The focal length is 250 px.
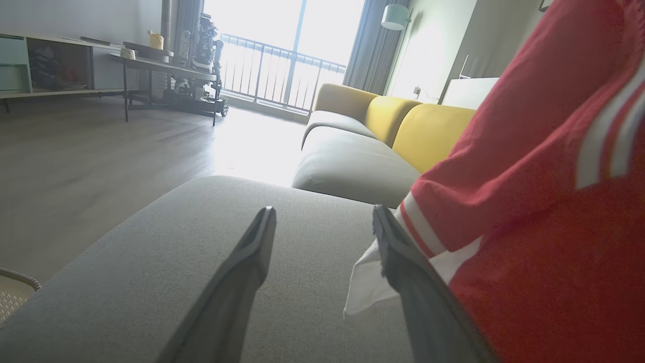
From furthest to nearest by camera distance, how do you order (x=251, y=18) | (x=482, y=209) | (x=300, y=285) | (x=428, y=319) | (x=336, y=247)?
(x=251, y=18)
(x=336, y=247)
(x=300, y=285)
(x=482, y=209)
(x=428, y=319)

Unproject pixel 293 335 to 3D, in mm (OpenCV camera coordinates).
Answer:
(-27, 159, 240)

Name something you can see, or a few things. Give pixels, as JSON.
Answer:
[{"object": "garment", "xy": [544, 211]}]

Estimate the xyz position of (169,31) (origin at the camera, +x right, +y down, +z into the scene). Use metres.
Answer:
(-1.642, -1.551, 2.608)

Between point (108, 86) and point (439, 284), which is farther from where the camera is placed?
point (108, 86)

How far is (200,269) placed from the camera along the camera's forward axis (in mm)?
286

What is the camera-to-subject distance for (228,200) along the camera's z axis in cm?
45.4

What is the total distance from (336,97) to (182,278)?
2534mm

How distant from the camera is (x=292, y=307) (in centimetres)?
26.6

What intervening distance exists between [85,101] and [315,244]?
270.8cm

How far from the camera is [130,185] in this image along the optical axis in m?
1.058

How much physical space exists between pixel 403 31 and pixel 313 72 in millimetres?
1218

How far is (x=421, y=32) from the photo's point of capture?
2367 mm

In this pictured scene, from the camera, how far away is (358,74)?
3187 millimetres

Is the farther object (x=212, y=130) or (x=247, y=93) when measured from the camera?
(x=247, y=93)

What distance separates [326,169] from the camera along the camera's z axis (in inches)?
31.83

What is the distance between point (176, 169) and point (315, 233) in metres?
1.180

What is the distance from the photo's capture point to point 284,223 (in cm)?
40.6
